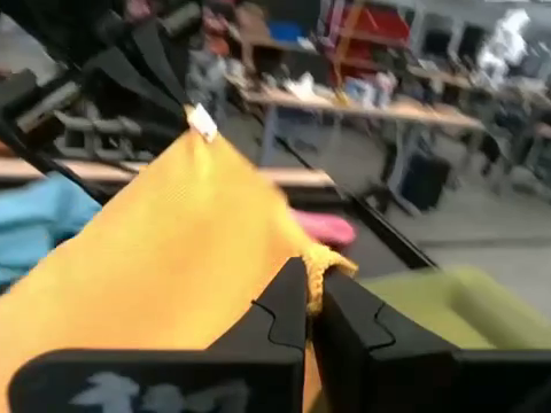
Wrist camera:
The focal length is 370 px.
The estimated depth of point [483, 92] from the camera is 3.04 m.
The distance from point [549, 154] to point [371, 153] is 1.51 m.
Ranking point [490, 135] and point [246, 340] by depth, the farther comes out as point [490, 135].
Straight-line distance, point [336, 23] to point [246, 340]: 4.05 m.
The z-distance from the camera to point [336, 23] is 3.64 m.
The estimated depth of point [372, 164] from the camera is 3.33 m.
